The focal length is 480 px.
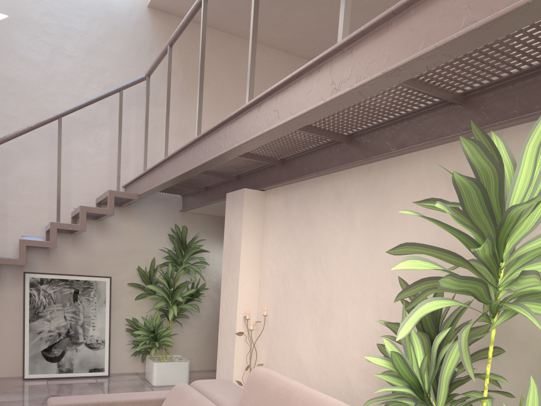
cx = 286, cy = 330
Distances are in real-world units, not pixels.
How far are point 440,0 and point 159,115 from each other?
4985 millimetres

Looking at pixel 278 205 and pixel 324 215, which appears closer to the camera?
pixel 324 215

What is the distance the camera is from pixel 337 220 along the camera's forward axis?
3.07 m

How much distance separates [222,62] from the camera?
5968mm

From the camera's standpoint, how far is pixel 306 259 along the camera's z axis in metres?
3.40

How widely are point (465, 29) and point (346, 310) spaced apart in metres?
1.83

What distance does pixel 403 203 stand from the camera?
100 inches

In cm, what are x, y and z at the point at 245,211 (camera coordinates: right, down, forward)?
(-34, -98, 393)

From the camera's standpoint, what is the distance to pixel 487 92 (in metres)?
2.07

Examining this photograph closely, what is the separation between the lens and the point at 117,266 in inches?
225

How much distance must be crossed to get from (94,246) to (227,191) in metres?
1.91

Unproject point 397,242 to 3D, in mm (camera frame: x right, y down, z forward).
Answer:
(598, -475, 2583)

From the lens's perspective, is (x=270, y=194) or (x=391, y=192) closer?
(x=391, y=192)

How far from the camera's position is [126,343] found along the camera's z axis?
231 inches

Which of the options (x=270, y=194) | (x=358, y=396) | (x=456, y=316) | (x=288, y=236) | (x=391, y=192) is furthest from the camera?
(x=270, y=194)

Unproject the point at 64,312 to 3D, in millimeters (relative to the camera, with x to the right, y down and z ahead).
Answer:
(-2489, -206, 5370)

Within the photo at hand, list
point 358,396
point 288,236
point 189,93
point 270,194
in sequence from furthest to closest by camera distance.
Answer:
point 189,93
point 270,194
point 288,236
point 358,396

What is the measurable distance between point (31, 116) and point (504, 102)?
16.2 feet

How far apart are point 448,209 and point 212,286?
5234 millimetres

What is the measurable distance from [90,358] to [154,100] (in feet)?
10.2

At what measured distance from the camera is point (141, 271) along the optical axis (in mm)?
5553

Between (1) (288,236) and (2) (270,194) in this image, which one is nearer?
(1) (288,236)

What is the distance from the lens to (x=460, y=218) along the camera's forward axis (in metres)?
1.43
